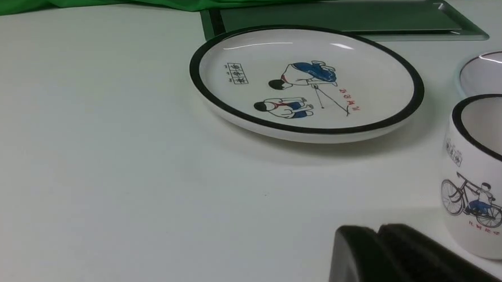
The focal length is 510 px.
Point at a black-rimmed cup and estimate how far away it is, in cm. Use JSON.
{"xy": [475, 173], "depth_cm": 26.3}
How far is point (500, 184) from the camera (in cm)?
25.3
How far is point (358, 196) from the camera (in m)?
0.346
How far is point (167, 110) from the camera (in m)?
0.435
